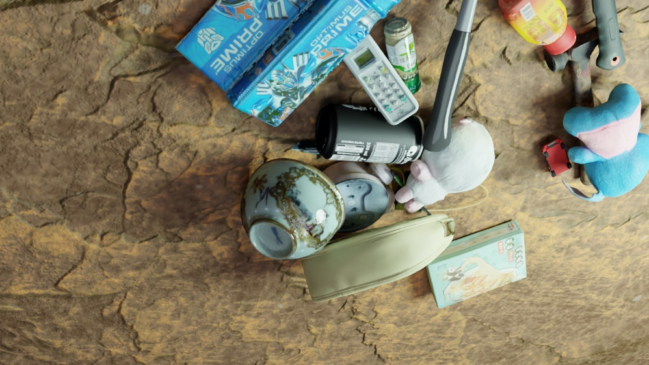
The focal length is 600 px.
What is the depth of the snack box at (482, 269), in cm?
116.9
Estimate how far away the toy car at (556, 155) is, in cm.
105.3
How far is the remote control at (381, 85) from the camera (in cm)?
82.5
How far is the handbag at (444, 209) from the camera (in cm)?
103.8
